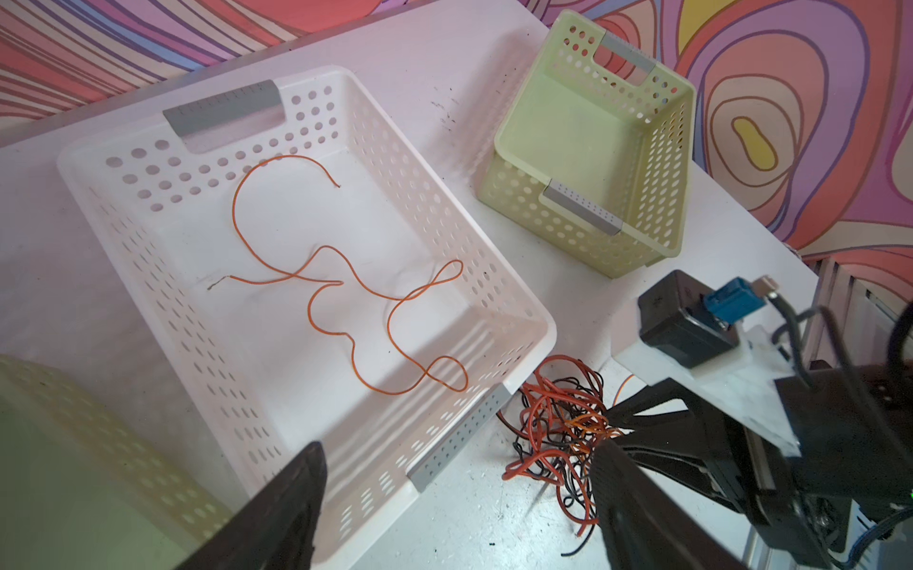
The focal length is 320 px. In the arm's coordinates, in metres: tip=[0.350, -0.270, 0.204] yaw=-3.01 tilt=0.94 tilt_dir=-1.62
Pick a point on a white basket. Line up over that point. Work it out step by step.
White basket: at (271, 383)
Where the gripper would land: (408, 455)
Gap right in the image: about -0.105 m
Gap up in the image: about 0.047 m
Image right, in the arm's axes = (cos(yaw), sin(yaw)) = (cos(-3.01), sin(-3.01)) = (-0.991, -0.131)
Image up, in the arm's axes = (-sin(yaw), cos(yaw)) = (0.131, -0.991)
Move = gap right * image right + gap up * image up = -0.105 * (-0.991, -0.131) + 0.047 * (0.131, -0.991) = (0.110, -0.033) m
Goal = tip + move = (0.350, -0.270) + (0.110, -0.033) = (0.460, -0.303) m
Length of the move = sqrt(0.110^2 + (-0.033)^2) = 0.115 m
Lined up before moving (within 0.02 m)? 0.115 >= 0.02, so no
